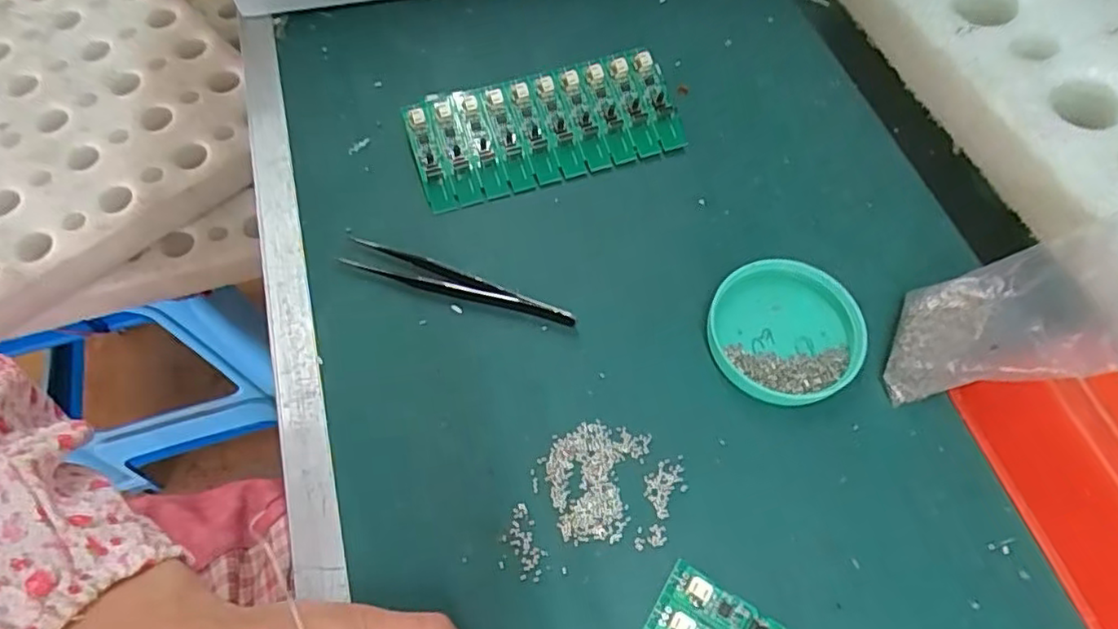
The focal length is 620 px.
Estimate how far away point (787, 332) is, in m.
0.272
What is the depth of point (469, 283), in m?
0.287
